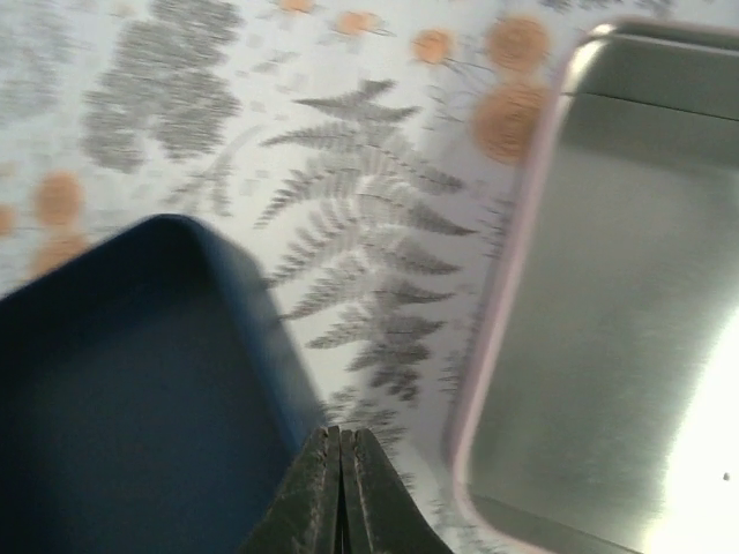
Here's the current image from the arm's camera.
[request] Range to point (64, 292)?
[reply] Depth: 20.8 centimeters.
[request] How far away from the viewer does point (562, 357) sit?
[reply] Somewhere near 21.7 centimeters.
[request] What distance is point (426, 126) from the camera at?
[reply] The camera is 24.2 centimeters from point (426, 126).
[request] point (278, 111) further than 40 centimeters from cam
[reply] Nope.
[request] camera to point (564, 439) distance pls
[reply] 21.1 centimeters from the camera.
[request] Estimate the camera's range to point (621, 496).
[reply] 20.5 centimeters or so.
[request] How far away does point (694, 149) sit from the point where this was shot?
[reply] It's 22.6 centimeters away.
